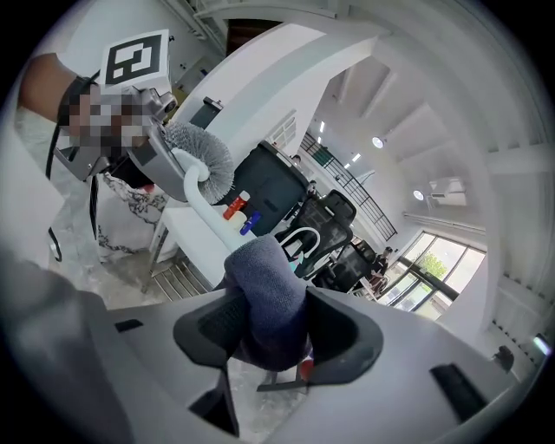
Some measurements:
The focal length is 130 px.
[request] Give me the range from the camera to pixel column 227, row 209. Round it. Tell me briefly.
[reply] The camera is 0.78 m from pixel column 227, row 209.
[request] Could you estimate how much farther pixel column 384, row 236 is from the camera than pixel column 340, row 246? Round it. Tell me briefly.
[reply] Pixel column 384, row 236 sits 3.80 m further back.
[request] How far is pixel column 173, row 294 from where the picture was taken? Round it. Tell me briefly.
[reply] About 0.68 m from the camera.
